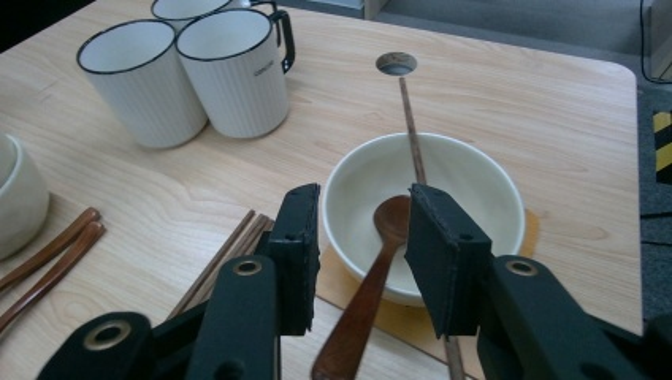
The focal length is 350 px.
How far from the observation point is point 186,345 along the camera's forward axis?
63 mm

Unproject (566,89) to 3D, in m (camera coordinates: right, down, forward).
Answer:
(0.247, -0.107, 0.364)

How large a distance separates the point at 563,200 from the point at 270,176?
0.254 meters

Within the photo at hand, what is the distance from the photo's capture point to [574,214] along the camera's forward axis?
275mm

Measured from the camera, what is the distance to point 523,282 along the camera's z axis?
2.51 inches

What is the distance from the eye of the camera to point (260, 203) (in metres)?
0.306

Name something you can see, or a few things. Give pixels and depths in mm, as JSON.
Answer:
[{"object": "brown spoon", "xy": [389, 220], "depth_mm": 242}, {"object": "single chopstick", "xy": [409, 119], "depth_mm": 352}]

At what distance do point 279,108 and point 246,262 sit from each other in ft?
0.966

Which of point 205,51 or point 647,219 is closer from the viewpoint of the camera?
point 205,51

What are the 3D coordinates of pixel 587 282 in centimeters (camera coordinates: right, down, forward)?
(17.9, 6.6, 24.2)

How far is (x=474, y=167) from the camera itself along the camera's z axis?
237 millimetres

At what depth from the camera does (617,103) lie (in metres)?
0.347

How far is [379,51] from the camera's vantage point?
1.427 ft

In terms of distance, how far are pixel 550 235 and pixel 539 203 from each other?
3.0cm

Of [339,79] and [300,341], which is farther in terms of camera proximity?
[339,79]

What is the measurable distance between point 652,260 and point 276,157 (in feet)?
3.341

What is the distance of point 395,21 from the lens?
63.60 inches

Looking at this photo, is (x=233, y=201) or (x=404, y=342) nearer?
(x=404, y=342)
